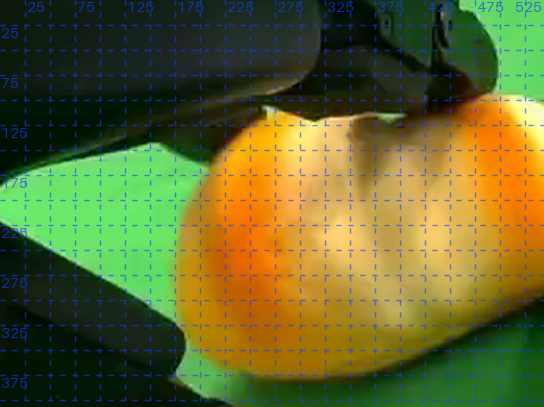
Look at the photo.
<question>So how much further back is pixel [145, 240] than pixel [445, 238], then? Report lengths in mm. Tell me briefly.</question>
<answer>by 160 mm</answer>
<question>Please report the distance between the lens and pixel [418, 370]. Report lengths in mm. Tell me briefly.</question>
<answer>Roughly 174 mm.</answer>
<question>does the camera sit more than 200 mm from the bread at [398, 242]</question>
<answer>No</answer>
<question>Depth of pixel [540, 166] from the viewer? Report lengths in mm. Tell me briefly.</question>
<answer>Estimated at 158 mm.</answer>
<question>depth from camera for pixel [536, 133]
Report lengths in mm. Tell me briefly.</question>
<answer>Roughly 160 mm from the viewpoint.</answer>
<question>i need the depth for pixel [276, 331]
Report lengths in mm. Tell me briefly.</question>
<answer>Around 163 mm.</answer>
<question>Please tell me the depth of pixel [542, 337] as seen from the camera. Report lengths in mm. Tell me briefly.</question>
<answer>Roughly 166 mm.</answer>
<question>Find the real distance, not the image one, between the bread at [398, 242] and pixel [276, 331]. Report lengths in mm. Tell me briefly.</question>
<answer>About 30 mm, straight-line.</answer>
